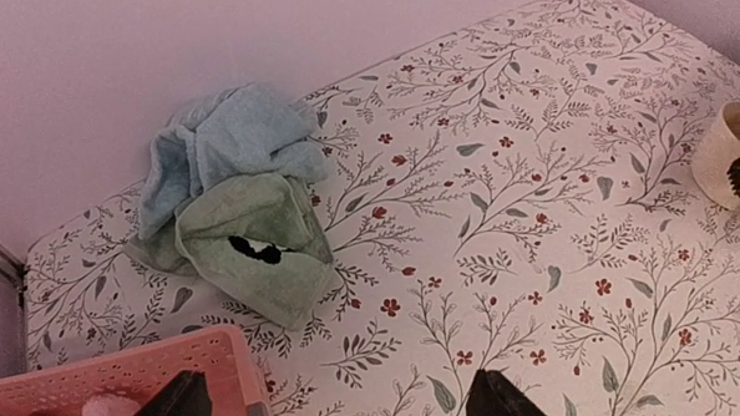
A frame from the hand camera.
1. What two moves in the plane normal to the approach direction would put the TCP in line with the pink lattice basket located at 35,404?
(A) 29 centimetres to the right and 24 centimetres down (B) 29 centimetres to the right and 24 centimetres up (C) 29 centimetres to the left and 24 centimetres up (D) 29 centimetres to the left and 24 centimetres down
D
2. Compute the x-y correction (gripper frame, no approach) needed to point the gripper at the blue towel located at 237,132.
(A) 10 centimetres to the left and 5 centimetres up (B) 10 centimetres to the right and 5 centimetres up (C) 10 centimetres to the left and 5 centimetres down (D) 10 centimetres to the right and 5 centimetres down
C
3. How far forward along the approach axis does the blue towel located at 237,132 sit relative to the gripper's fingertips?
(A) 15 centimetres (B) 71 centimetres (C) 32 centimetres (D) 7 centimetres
C
